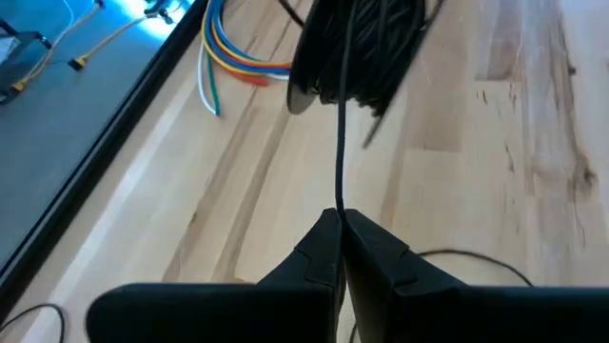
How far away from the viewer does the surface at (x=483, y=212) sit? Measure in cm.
22.2

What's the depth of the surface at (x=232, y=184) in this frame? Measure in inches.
11.5

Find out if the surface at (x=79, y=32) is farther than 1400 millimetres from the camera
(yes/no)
Yes.

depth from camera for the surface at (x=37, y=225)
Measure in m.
0.302

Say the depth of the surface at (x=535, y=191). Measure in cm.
22.1

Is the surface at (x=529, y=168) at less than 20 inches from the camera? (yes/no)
Yes.

